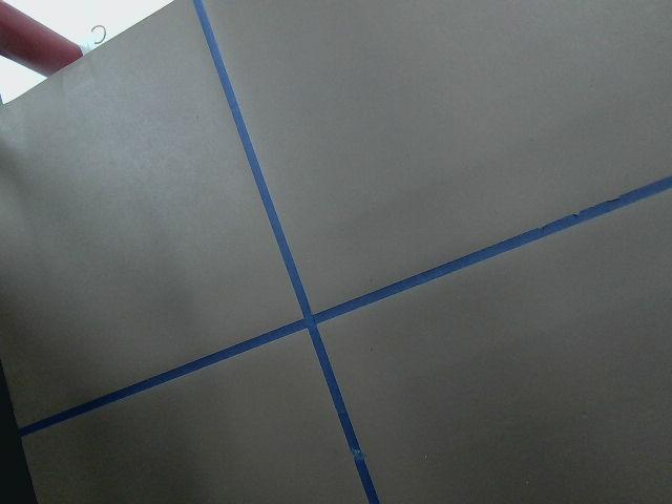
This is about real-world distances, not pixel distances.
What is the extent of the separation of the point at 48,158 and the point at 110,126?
97 millimetres

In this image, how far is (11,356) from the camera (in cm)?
59.8

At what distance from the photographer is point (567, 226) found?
432mm

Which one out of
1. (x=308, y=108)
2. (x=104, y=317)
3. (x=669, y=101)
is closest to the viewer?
(x=669, y=101)

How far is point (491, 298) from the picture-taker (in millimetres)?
446

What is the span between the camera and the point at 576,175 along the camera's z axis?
0.433 meters

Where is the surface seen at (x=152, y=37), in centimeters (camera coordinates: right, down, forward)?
(-21.6, -25.6, 57.3)

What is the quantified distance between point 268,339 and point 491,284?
22.9 centimetres

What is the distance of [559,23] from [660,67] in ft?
0.313

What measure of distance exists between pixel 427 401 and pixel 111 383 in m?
0.354

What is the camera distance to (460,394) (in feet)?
1.469

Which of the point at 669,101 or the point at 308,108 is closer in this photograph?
the point at 669,101

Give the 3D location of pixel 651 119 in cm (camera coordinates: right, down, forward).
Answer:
(27.2, -11.7, 41.9)

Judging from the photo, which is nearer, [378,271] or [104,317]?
[378,271]

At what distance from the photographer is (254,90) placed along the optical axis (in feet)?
1.739

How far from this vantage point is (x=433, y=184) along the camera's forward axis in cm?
46.9

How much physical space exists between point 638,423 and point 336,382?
0.264 m

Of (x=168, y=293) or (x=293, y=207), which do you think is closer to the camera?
(x=293, y=207)

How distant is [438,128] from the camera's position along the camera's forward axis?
47.1cm

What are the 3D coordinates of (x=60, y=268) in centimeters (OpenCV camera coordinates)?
(-33.2, 1.6, 58.7)

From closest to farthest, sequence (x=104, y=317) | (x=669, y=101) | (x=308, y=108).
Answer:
(x=669, y=101)
(x=308, y=108)
(x=104, y=317)

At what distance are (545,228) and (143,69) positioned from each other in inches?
18.78

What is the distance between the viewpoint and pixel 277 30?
0.527 meters
